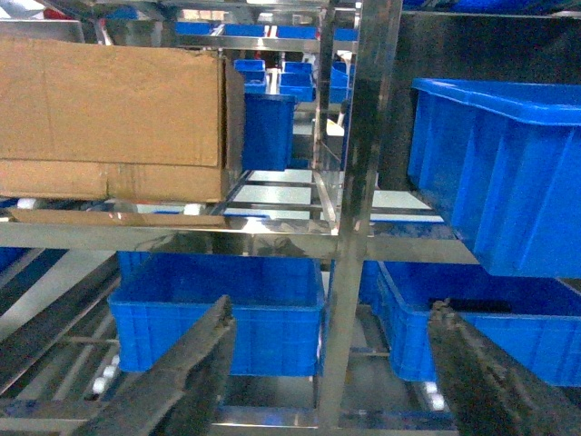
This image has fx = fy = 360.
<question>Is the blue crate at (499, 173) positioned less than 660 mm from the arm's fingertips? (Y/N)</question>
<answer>Y</answer>
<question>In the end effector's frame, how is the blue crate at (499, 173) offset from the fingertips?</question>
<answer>190 mm right; 66 mm down; 264 mm forward</answer>
